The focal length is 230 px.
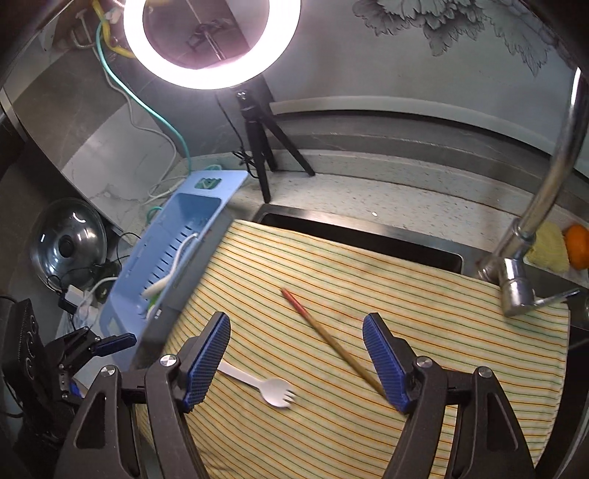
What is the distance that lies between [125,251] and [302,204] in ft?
1.771

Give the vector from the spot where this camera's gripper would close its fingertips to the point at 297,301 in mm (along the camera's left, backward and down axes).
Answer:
(0, -130, 16)

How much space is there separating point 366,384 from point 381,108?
392 millimetres

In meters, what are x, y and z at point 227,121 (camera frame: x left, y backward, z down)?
(0.145, -0.409, -0.287)

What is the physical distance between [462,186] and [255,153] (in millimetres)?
343

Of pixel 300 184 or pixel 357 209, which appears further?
pixel 300 184

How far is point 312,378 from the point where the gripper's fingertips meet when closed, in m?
0.122

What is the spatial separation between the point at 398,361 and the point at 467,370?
0.172m

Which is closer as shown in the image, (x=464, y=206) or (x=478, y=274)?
(x=478, y=274)

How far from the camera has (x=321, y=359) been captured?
0.218 m

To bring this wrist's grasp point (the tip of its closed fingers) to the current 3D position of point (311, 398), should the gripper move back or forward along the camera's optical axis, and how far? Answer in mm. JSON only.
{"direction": "forward", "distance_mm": 70}

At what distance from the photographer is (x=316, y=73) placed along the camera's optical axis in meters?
0.292

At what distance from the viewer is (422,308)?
0.680 ft

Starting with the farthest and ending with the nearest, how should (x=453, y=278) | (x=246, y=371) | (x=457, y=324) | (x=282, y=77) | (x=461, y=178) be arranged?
(x=282, y=77)
(x=461, y=178)
(x=246, y=371)
(x=453, y=278)
(x=457, y=324)

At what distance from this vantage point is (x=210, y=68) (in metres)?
0.216

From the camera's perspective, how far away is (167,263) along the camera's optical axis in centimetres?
41.9

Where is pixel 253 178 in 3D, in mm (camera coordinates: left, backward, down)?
(94, -483, -172)

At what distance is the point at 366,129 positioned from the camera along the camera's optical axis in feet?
1.050

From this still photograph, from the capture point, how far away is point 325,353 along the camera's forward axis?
22.0cm

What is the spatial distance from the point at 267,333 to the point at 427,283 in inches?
7.49

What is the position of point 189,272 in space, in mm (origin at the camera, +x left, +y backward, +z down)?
(157, -309, 25)

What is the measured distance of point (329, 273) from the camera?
0.880 feet

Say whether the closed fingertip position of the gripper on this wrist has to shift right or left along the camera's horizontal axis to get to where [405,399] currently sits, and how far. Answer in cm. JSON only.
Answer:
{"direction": "right", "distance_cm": 3.5}

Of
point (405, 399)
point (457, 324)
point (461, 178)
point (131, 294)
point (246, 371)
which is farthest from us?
point (131, 294)

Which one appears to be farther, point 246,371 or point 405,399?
point 246,371

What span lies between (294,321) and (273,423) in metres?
0.121

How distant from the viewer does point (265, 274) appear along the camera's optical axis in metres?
0.295
